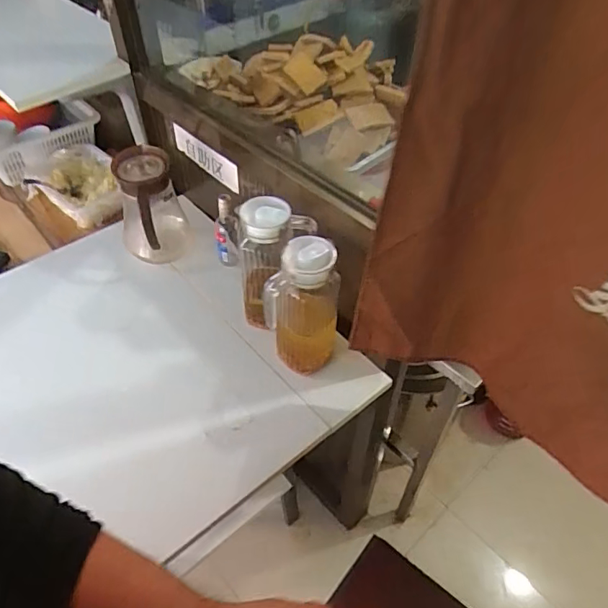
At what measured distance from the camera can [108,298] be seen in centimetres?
93.2

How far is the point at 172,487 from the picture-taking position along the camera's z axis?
2.329ft

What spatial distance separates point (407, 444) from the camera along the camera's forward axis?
3.907 feet

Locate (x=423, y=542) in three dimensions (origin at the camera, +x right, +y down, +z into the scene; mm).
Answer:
(335, 668, 1397)

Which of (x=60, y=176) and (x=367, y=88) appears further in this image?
(x=60, y=176)

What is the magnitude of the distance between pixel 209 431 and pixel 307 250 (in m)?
0.314

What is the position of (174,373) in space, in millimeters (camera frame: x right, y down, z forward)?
(-217, 117, 838)

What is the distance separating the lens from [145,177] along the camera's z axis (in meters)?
0.865

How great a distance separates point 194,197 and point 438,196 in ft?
2.396

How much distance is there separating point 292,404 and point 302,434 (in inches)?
2.10

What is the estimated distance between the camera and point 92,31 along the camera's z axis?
3.451ft

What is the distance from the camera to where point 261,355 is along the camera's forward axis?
2.781 ft

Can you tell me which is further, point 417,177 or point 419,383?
point 419,383

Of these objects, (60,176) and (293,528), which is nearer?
(60,176)

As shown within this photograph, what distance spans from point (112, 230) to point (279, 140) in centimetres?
37.8

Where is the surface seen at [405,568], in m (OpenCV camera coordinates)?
(0.274, 0.712, 1.344)

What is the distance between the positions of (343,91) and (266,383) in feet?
1.745

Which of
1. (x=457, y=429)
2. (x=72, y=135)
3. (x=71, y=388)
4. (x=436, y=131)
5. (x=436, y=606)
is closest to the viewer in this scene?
(x=436, y=131)

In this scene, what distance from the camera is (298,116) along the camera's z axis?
0.894 m

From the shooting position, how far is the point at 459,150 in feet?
1.576

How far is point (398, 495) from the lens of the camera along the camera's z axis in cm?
151.6

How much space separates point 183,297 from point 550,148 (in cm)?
67.6

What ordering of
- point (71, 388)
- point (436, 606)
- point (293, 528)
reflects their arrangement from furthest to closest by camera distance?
1. point (293, 528)
2. point (436, 606)
3. point (71, 388)
